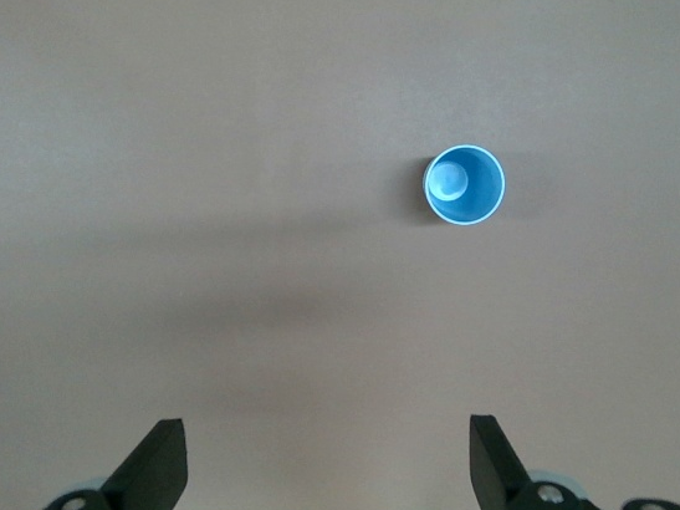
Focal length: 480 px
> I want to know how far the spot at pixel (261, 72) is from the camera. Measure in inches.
around 22.0 in
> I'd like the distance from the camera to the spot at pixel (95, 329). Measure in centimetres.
around 63.2 cm
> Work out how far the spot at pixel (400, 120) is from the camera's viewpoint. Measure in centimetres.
around 56.1 cm
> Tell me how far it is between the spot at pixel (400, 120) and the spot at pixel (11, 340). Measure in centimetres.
around 57.3 cm
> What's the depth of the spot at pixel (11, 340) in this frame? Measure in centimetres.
around 64.1 cm
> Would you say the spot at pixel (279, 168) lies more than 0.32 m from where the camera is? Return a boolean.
true
